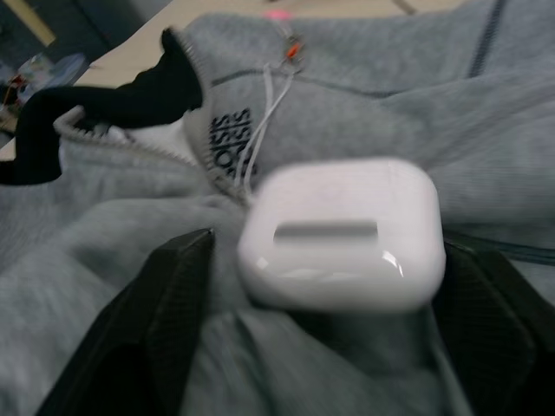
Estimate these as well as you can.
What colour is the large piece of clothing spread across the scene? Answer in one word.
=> Grey
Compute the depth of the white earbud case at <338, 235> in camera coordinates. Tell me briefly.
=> 8.1cm or so.
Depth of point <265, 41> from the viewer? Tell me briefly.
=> It's 23.2cm away.
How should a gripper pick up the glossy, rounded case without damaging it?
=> Grip it gently by its opposite sides, since its smooth surface may slip or scratch.
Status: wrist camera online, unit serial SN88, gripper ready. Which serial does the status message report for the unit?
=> SN88
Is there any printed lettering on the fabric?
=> Yes, there is dark lettering printed on the fabric.
